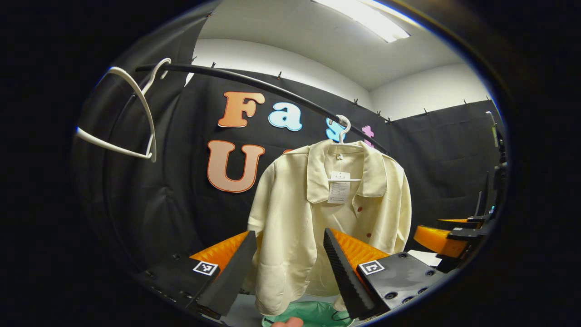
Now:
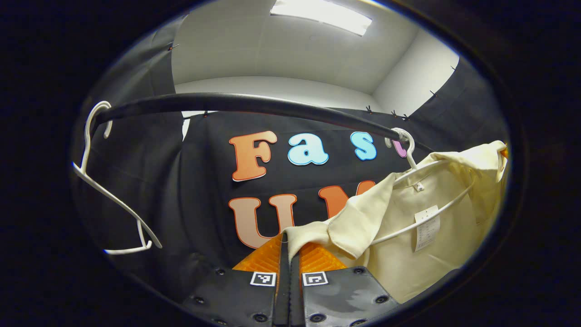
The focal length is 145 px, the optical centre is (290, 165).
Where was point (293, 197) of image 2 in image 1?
[262, 149]
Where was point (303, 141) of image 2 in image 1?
[285, 108]
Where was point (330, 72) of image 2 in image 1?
[340, 59]
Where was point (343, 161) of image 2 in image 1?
[313, 134]
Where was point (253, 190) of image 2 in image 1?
[231, 137]
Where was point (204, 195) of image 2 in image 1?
[189, 134]
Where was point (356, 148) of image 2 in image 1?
[328, 128]
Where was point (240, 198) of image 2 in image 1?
[219, 141]
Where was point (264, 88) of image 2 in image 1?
[272, 56]
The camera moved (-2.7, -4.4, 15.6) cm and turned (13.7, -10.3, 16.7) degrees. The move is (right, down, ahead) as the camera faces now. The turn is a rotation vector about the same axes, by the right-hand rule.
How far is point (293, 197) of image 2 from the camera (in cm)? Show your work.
In image 1: (262, 149)
Lens distortion: small
With the camera's turn undone = (262, 149) rotated by (-13.7, 10.3, -16.7) degrees = (290, 188)
Shift in y = 188 − 197 = -9 px, too small to triangulate
Depth ≈ 65.6 cm
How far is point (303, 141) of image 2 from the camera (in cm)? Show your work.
In image 1: (285, 108)
Lens distortion: too large to triangulate
Depth ≈ 81.2 cm
